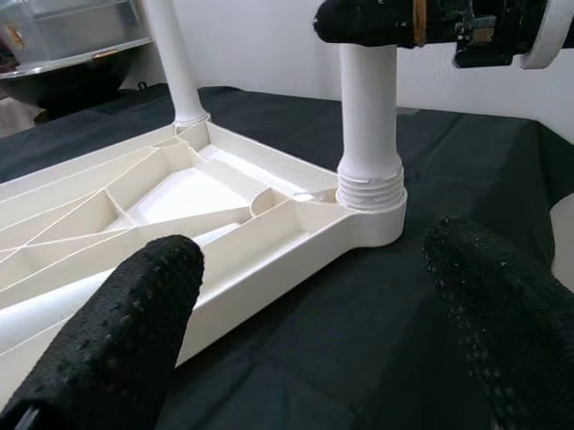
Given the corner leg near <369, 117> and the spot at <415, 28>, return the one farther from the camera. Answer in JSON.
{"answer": "corner leg near <369, 117>"}

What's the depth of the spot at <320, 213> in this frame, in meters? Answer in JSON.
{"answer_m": 0.276}

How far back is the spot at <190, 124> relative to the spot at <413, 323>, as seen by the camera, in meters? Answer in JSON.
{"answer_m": 0.253}

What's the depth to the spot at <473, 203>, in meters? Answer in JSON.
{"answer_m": 0.295}

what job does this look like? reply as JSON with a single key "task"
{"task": "assembling a white plastic shelf by fitting its posts"}

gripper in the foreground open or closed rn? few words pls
Open, fingers apart

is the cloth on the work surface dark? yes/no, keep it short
Yes, it's black

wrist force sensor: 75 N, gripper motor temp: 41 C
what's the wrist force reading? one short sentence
The wrist force sensor reads 75 N.

